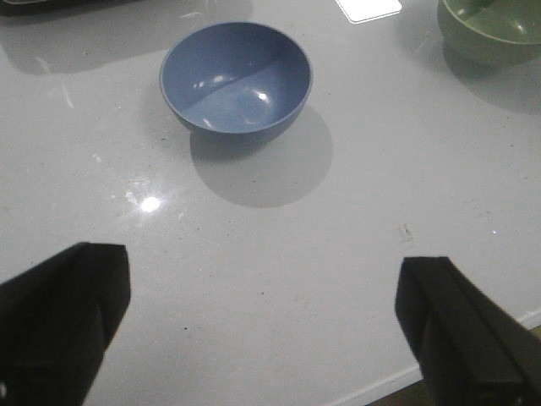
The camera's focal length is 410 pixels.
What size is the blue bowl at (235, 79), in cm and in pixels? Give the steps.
Physical size ≈ 13.3 cm
Edge pixels: (161, 82), (311, 82)
Apparent size = 311 − 161 = 150 px
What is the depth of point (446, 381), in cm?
8.0
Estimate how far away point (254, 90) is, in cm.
43.0
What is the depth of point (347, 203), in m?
0.366
